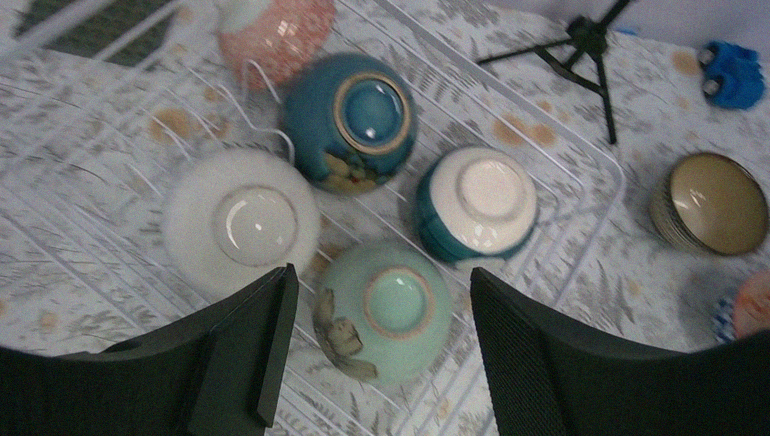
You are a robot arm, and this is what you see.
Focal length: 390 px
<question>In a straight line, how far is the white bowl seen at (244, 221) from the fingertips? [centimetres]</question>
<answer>13.6</answer>
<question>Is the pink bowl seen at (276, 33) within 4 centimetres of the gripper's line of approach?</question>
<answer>no</answer>
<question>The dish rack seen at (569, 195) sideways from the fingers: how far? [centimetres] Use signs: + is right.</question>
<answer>20.4</answer>
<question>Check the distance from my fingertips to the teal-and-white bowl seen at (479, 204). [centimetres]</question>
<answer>17.9</answer>
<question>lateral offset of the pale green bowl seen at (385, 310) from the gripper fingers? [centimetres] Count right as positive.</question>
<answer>0.1</answer>
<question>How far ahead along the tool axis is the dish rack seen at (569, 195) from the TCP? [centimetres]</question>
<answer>21.8</answer>
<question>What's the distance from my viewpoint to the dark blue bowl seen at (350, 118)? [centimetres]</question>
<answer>28.6</answer>
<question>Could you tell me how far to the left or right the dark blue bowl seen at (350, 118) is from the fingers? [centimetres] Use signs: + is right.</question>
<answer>-2.5</answer>
